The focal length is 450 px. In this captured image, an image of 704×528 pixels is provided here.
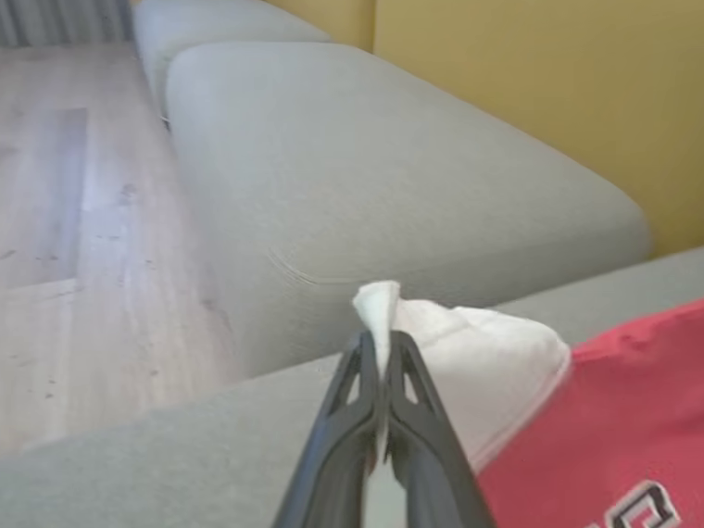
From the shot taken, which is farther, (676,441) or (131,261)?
(131,261)

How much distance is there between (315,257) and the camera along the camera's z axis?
47.3cm

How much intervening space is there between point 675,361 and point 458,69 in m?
0.965

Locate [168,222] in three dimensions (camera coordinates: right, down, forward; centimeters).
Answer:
(-46.4, -10.2, 118.5)

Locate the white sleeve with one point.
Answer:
(471, 365)

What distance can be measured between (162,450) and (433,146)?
54.5 cm

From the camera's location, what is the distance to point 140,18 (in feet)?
6.260

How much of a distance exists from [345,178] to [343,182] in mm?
14

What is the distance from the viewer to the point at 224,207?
2.050ft

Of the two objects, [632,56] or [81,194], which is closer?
[632,56]

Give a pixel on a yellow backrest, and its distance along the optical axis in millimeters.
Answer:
[620, 77], 685 millimeters

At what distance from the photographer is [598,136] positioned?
727mm

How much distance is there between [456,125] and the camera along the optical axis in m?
0.762

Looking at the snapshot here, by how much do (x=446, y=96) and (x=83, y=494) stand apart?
926 millimetres

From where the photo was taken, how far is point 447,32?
42.39 inches

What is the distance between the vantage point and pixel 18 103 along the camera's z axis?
1.910 m

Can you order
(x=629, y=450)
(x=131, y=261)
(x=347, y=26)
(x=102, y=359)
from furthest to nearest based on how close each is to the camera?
1. (x=347, y=26)
2. (x=131, y=261)
3. (x=102, y=359)
4. (x=629, y=450)

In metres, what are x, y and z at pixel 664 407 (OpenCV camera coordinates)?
(0.178, 0.081, 0.238)

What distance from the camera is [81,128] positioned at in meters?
1.695
